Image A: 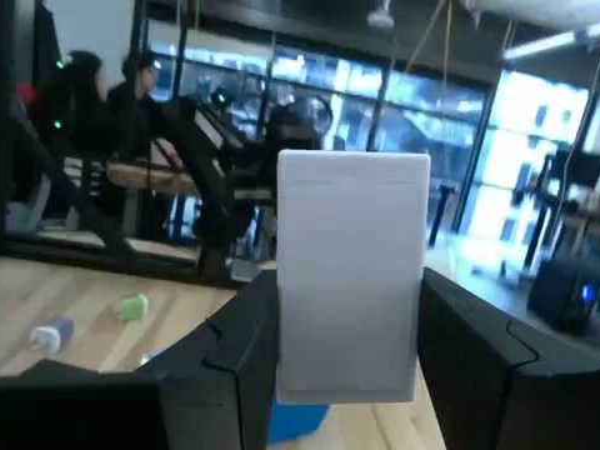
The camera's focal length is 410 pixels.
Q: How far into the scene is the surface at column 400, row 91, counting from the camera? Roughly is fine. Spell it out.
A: thirteen feet
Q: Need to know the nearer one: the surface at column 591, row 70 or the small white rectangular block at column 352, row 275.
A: the small white rectangular block at column 352, row 275
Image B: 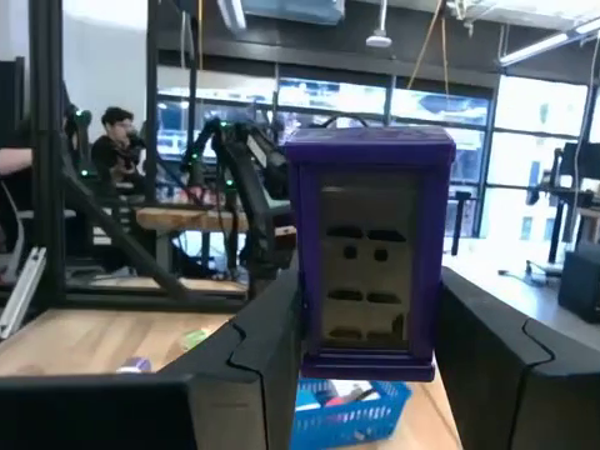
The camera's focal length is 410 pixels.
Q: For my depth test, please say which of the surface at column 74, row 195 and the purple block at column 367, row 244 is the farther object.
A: the surface at column 74, row 195
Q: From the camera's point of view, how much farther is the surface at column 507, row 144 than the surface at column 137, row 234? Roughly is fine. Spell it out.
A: eight feet
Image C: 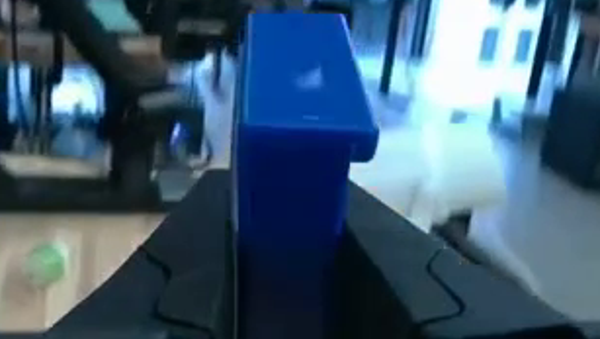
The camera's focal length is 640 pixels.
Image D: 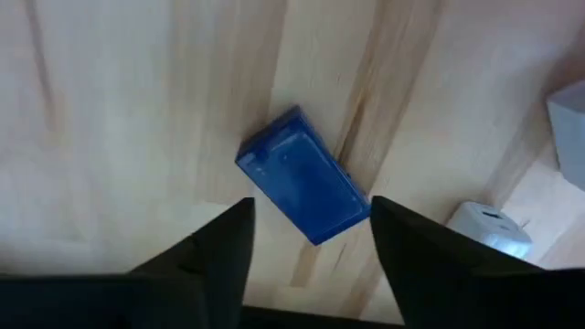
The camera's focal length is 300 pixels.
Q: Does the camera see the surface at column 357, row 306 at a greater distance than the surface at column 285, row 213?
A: yes
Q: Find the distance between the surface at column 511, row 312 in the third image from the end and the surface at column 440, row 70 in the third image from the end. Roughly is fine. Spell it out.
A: fifteen feet
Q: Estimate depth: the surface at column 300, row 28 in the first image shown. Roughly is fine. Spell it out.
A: thirteen feet
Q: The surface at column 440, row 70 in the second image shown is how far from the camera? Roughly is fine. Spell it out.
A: thirteen feet
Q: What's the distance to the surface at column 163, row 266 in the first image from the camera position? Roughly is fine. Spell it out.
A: two feet
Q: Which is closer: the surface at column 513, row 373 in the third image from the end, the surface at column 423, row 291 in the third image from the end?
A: the surface at column 513, row 373 in the third image from the end
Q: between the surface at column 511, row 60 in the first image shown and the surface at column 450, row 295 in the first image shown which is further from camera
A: the surface at column 511, row 60 in the first image shown
